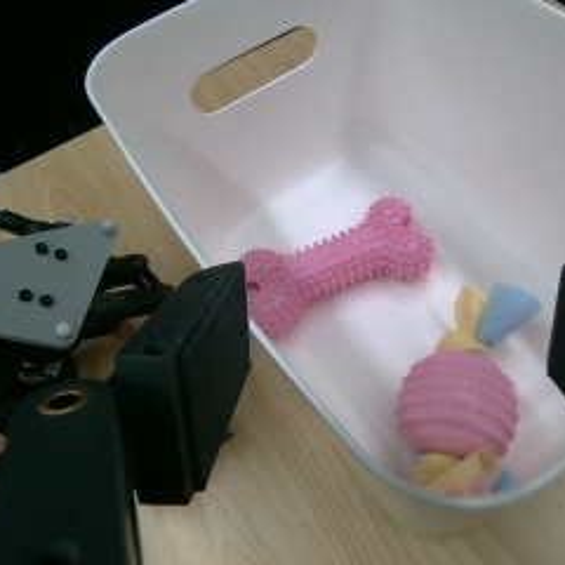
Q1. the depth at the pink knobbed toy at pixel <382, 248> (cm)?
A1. ~30.4 centimetres

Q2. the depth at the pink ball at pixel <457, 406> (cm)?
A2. ~22.3 centimetres

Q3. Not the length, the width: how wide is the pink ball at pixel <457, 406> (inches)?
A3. ~2.1 inches

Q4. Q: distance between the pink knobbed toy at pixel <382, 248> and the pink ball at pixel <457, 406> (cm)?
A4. ~11.4 centimetres

